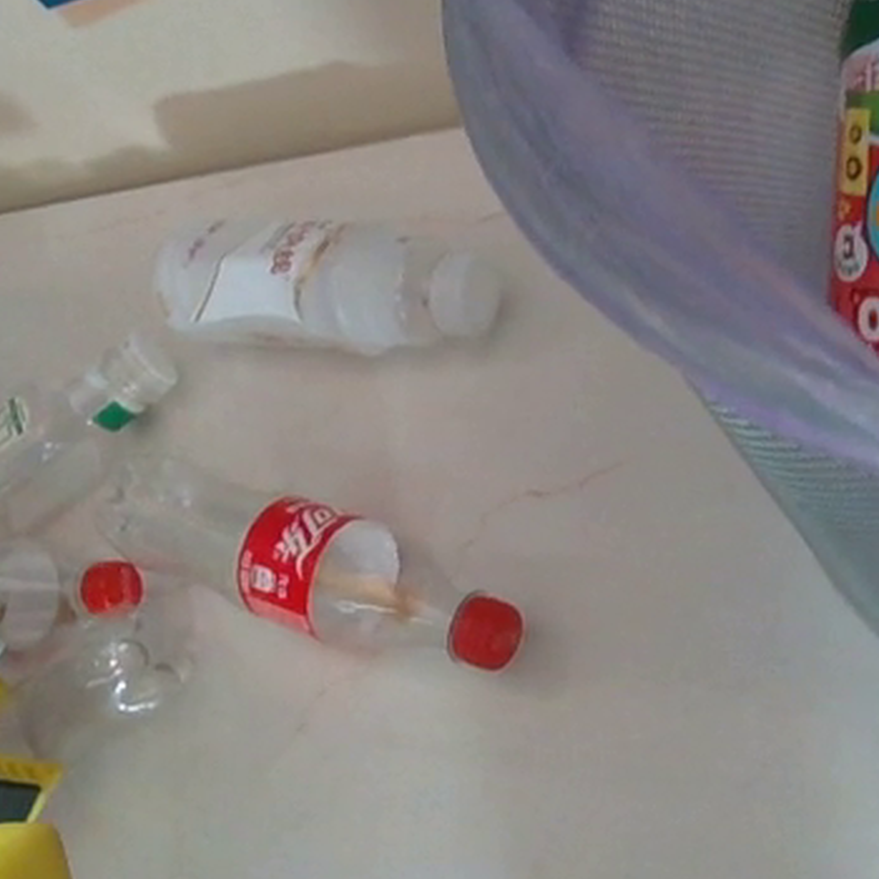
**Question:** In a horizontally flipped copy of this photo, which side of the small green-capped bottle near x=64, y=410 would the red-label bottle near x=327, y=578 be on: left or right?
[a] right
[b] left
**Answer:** b

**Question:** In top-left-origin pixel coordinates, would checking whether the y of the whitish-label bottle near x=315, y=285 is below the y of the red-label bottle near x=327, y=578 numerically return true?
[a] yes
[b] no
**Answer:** a

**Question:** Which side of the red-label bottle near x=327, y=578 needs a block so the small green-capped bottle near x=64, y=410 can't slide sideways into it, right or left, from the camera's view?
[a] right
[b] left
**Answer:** b

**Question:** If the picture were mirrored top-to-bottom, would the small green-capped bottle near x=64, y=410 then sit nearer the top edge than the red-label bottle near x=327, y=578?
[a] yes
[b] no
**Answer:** b

